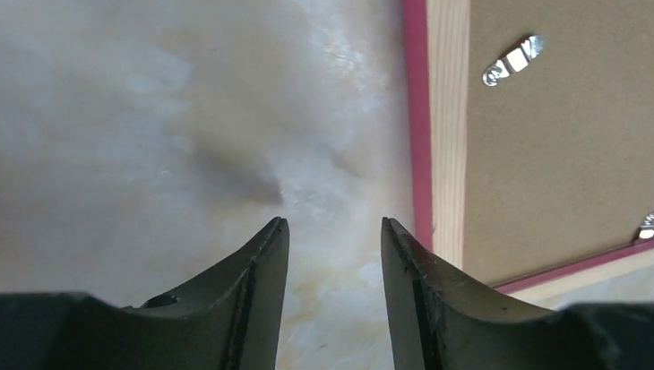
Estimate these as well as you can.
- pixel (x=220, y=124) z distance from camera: 13.9 cm
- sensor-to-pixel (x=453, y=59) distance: 14.0 cm
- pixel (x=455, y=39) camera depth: 13.7 cm
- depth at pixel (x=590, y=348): 3.2 cm
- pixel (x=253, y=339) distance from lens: 8.0 cm
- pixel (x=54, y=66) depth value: 11.8 cm
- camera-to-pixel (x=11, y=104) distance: 12.1 cm
